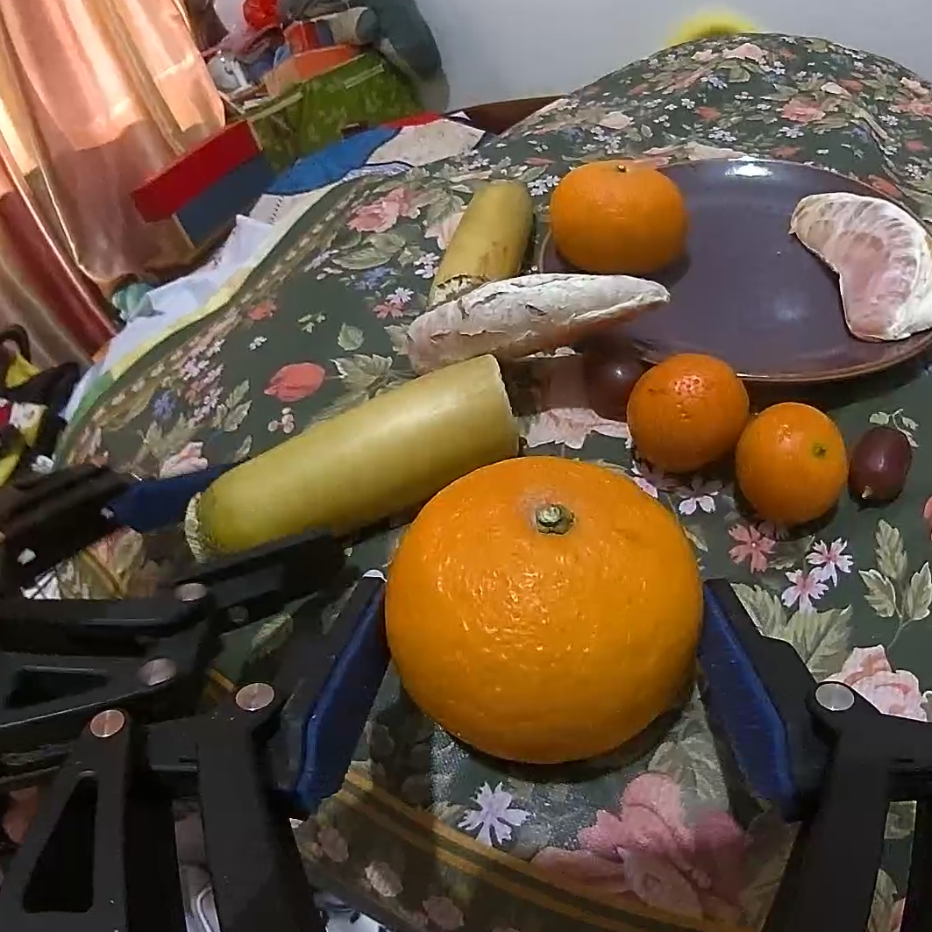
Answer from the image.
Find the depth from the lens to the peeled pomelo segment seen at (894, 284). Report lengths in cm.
17.2 cm

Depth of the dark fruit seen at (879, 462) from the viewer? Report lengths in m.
0.137 m

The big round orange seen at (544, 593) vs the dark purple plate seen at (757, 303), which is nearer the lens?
the big round orange

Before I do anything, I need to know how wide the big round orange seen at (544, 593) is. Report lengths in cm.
6.0 cm

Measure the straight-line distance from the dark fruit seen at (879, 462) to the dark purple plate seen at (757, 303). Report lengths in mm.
100 mm

